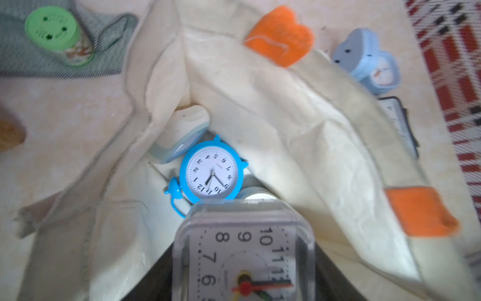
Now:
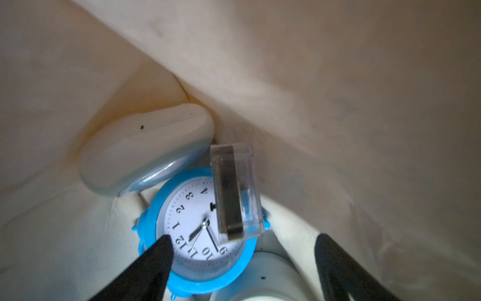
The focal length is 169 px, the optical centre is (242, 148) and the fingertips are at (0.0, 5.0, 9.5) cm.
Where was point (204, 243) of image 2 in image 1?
[215, 185]
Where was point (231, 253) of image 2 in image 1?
[231, 186]
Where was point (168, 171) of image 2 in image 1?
[186, 146]
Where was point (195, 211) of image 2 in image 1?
[205, 169]
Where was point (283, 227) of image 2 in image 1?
[255, 165]
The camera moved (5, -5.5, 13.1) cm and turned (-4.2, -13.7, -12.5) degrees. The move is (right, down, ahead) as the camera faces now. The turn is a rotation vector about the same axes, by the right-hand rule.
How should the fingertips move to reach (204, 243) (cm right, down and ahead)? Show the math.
Match in image 1: (215, 185)
Lens distortion: small
Without the rotation = (215, 185) rotated by (4.2, 13.7, 12.5) degrees = (250, 170)
Parallax in y = 170 - 243 = -73 px
Pixels from centre = 170 - 148 = 22 px
Depth = (focal length × move down - pixels from centre × move ahead) / parallax = (169 × (-5.5) - 22 × 13.1) / (-73) = (-929.5 - 288.2) / (-73) = -1217.7 / (-73) = 16.7 cm
Right of the camera ≈ -3.8 cm
Down from the camera ≈ 8.8 cm
Offset = (right, down, depth) - fingertips = (-3.8, 8.8, 16.7) - (0.0, 5.0, 9.5) = (-3.8, 3.8, 7.2) cm
Between the fingers? no
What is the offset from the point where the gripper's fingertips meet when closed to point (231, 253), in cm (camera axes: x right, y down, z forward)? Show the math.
Match in image 1: (231, 186)
Lens distortion: small
Without the rotation = (231, 186) rotated by (4.2, 13.7, 12.5) degrees = (265, 175)
Parallax in y = 175 - 253 = -78 px
Pixels from centre = 175 - 148 = 27 px
Depth = (focal length × move down - pixels from centre × move ahead) / parallax = (169 × (-5.5) - 27 × 13.1) / (-78) = (-929.5 - 353.7) / (-78) = -1283.2 / (-78) = 16.5 cm
Right of the camera ≈ -1.1 cm
Down from the camera ≈ 9.6 cm
Offset = (right, down, depth) - fingertips = (-1.1, 9.6, 16.5) - (0.0, 5.0, 9.5) = (-1.1, 4.6, 7.0) cm
Between the fingers? no
